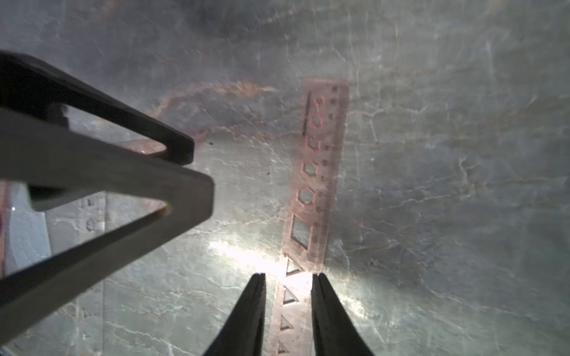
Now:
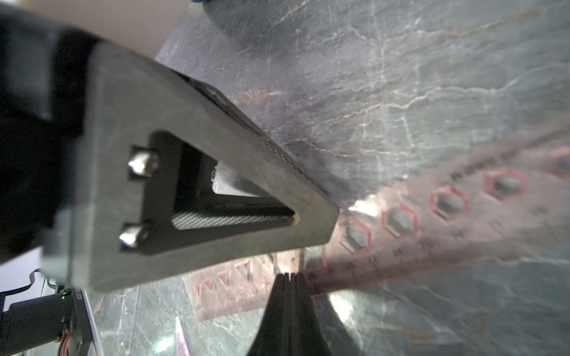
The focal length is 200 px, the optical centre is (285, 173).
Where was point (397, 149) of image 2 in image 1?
[366, 143]
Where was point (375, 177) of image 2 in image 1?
[353, 160]
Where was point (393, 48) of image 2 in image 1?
[362, 73]
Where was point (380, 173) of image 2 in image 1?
[356, 158]
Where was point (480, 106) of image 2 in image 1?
[408, 120]
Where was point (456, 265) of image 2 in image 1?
[396, 207]
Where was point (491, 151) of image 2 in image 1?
[412, 145]
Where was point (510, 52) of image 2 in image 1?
[422, 92]
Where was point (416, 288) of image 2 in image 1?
[377, 223]
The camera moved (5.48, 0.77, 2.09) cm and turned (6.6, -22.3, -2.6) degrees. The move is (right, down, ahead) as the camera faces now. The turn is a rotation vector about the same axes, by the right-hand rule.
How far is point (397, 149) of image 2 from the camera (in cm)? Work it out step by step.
In image 1: (366, 143)
Lens distortion: small
Without the rotation = (366, 143) rotated by (-6.6, 22.3, 2.6) degrees = (480, 168)
Shift in x = 480 - 397 = 83 px
Pixels from centre = 480 - 285 = 195 px
Depth = (focal length * move right - pixels from centre * move ahead) / shift = (200 * 5.48 - 195 * 2.09) / 83 = (1096 - 407.55) / 83 = 688.45 / 83 = 8.3 cm
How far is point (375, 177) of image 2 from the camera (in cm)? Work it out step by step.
In image 1: (353, 160)
Lens distortion: small
Without the rotation = (353, 160) rotated by (-6.6, 22.3, 2.6) degrees = (460, 189)
Shift in x = 460 - 375 = 85 px
Pixels from centre = 460 - 285 = 175 px
Depth = (focal length * move right - pixels from centre * move ahead) / shift = (200 * 5.48 - 175 * 2.09) / 85 = (1096 - 365.75) / 85 = 730.25 / 85 = 8.6 cm
